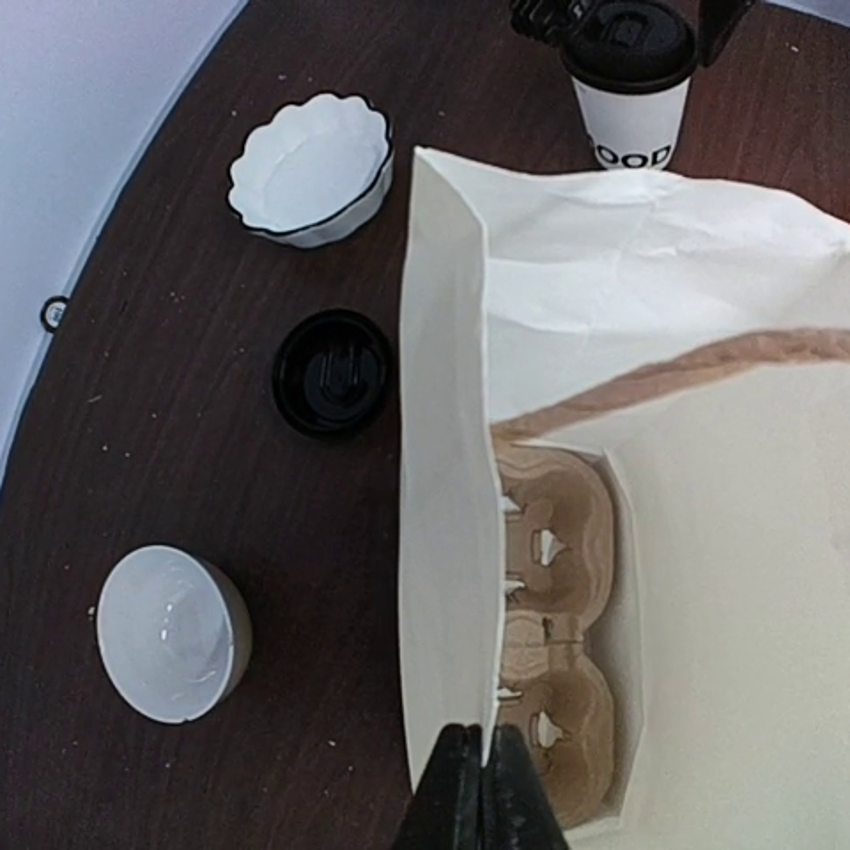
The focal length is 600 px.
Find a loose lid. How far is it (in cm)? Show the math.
Location: (333, 372)
Opposite edges: (330, 310), (330, 438)
Size in the image = 438 - 310 = 128 px
True size ≈ 8.8 cm
Distance = focal length * true size / size in the image = 600 * 8.8 / 128 = 41.2 cm
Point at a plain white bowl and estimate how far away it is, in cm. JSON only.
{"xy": [169, 631], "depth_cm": 37.7}
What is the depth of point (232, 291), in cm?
44.6
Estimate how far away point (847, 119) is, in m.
0.390
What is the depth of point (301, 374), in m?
0.407
